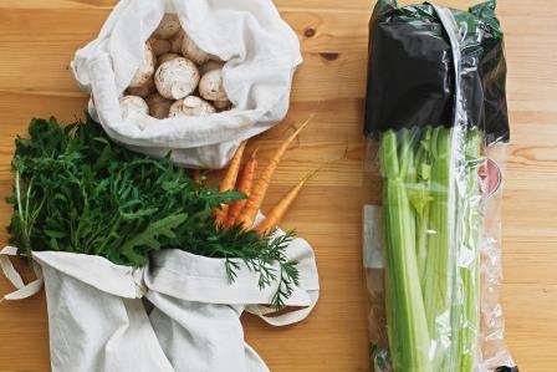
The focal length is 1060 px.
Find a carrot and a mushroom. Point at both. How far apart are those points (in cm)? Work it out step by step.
Carrot: at (265, 182), depth ~ 112.6 cm
Mushroom: at (177, 79), depth ~ 110.3 cm
Offset across the image ~ 14.1 cm
Depth offset = 112.6 - 110.3 = 2.3 cm
Total distance = sqrt(offset across the image**2 + depth offset**2) = sqrt(14.1**2 + 2.3**2) = 14.3 cm
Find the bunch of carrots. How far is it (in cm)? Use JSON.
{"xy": [255, 190], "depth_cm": 112.4}
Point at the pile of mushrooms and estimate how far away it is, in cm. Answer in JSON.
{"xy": [175, 77], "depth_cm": 110.3}
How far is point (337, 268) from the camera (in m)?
1.136
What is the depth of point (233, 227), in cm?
108.8
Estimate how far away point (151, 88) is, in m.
1.141
